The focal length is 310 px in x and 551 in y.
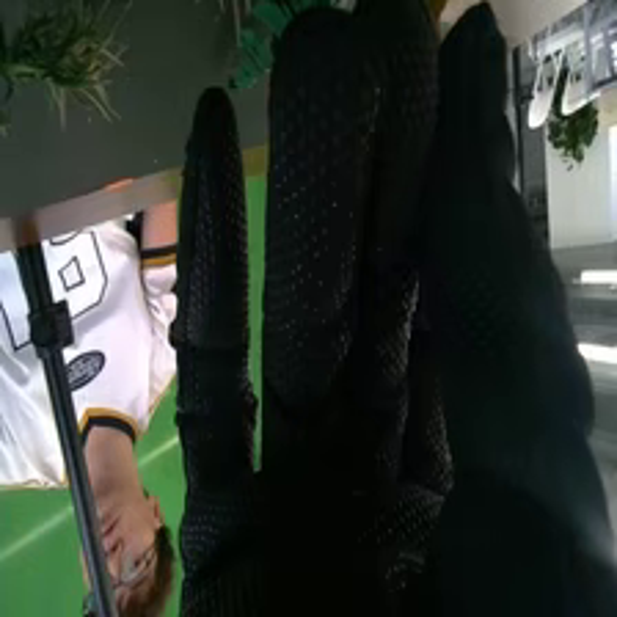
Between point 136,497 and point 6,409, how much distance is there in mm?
273

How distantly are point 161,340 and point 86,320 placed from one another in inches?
6.18

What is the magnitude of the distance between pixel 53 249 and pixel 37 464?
0.832 ft

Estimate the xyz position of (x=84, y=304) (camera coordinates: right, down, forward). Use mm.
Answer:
(-503, -2, 682)

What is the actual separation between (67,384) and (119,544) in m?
0.449

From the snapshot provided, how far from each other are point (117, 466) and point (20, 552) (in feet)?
2.226

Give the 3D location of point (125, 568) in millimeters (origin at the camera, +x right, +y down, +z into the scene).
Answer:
(-433, 344, 717)

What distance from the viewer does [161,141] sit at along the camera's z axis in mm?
264

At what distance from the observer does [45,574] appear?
3.646 feet

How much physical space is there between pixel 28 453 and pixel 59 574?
718 mm

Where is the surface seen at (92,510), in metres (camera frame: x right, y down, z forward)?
(-0.279, 0.147, 0.392)

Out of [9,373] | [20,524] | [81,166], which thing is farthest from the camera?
[20,524]

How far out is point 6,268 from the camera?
0.612 meters

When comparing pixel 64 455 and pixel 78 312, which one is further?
pixel 78 312

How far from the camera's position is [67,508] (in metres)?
1.143

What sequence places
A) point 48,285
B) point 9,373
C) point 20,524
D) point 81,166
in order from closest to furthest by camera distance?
point 81,166 < point 48,285 < point 9,373 < point 20,524

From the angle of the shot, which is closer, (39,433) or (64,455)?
(64,455)

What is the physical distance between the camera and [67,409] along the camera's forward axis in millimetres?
373

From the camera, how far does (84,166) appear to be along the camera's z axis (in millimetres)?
235

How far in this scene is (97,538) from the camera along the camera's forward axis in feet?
1.297

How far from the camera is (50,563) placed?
1.120m

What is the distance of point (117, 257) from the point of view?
2.306ft
